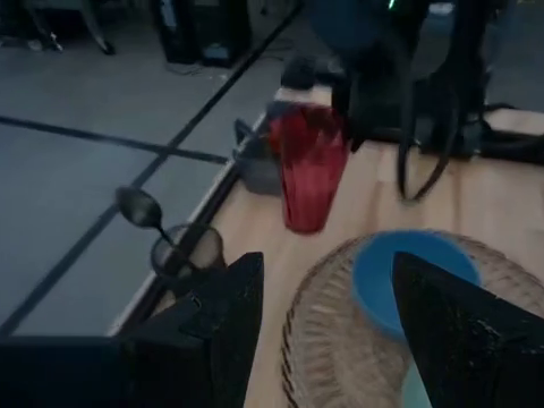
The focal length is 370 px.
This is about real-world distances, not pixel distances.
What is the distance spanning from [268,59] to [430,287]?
3.293 m

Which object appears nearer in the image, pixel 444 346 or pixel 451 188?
pixel 444 346

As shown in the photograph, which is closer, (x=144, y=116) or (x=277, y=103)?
(x=277, y=103)

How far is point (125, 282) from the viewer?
164.9 cm

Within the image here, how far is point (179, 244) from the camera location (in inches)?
19.80

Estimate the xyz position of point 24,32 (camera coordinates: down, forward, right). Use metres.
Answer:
(-1.607, 3.628, -2.306)

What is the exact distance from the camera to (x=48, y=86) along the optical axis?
3.117m

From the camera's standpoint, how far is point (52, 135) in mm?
2587

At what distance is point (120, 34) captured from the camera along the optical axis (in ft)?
12.450

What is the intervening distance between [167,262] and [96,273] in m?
1.409

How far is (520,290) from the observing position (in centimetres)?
47.6

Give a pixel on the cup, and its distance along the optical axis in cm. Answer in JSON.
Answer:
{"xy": [311, 169], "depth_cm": 43.6}

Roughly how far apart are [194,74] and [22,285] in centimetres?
201.2

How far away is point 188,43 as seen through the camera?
10.108ft

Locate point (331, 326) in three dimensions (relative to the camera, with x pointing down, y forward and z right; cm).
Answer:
(16.1, 47.3, 7.8)

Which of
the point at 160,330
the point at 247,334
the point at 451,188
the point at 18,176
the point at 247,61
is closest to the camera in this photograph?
the point at 160,330

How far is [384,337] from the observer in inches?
17.82

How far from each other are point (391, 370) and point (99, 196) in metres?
1.994
